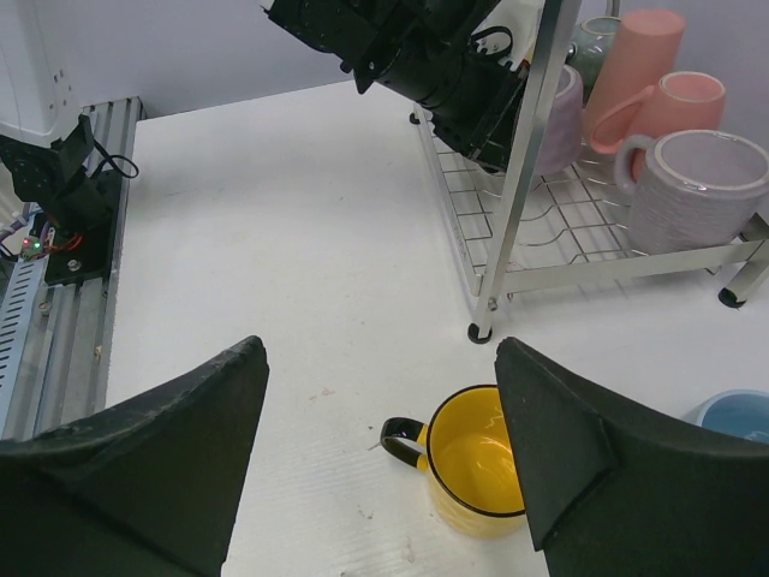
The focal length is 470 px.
With respect to the yellow mug located at <469, 463>, the light blue cup is positioned to the right in the frame.
For the yellow mug located at <469, 463> to get to the ribbed lilac-grey mug located at <703, 183>, it must be dragged across the image to the right.
The vertical direction in the picture that takes the ribbed lilac-grey mug located at <703, 183> to the light blue cup is down.
In image terms, the vertical direction the yellow mug located at <469, 463> must move to reach the ribbed lilac-grey mug located at <703, 183> is up.
